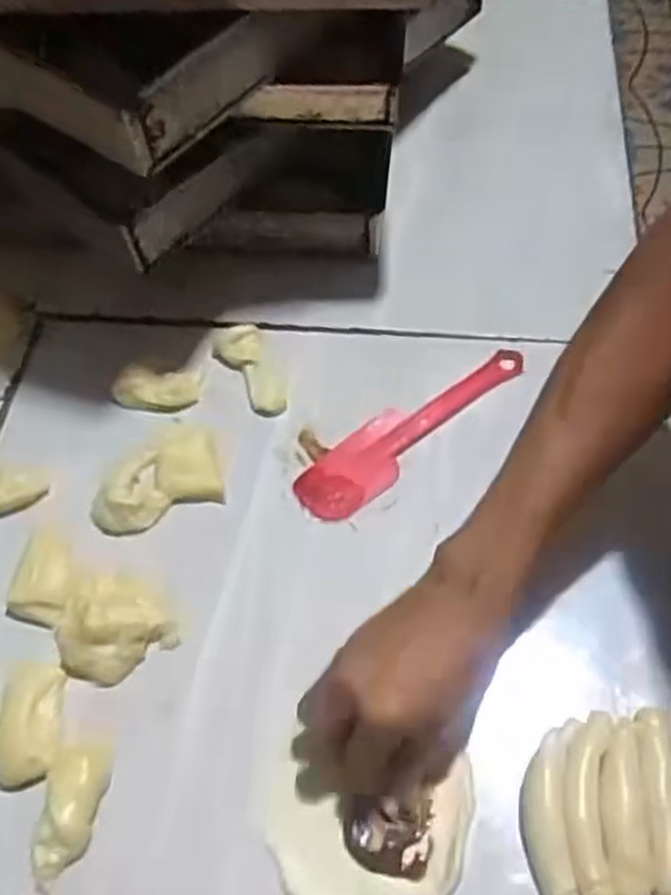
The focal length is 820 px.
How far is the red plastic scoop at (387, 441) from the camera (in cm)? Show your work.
Endpoints: (304, 509), (520, 352)
Physical size ≈ 19.5 cm
Apparent size = √((520 - 304)² + (509 - 352)²) = 267 px
Distance from the camera = focal length × physical size / apparent size = 820 × 19.5 / 267 = 59.9 cm
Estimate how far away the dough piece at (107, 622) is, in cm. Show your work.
Endpoints: (53, 630), (176, 630)
Physical size ≈ 7.7 cm
Apparent size = 176 - 53 = 123 px
Distance from the camera = focal length × physical size / apparent size = 820 × 7.7 / 123 = 51.3 cm
